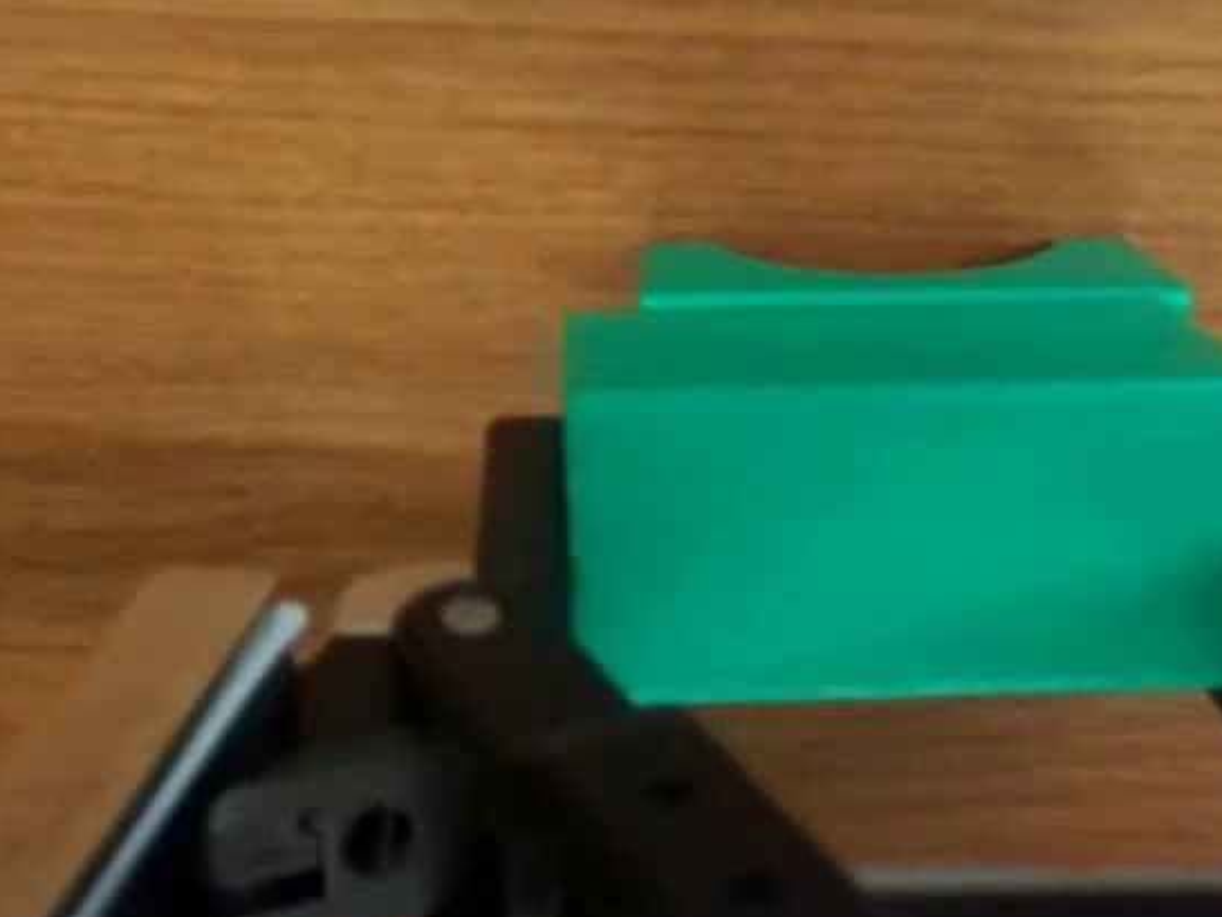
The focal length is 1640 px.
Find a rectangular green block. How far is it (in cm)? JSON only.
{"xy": [918, 498], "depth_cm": 14.5}
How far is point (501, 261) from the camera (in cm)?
22.2
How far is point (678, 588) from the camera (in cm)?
14.7
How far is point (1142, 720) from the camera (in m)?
0.23
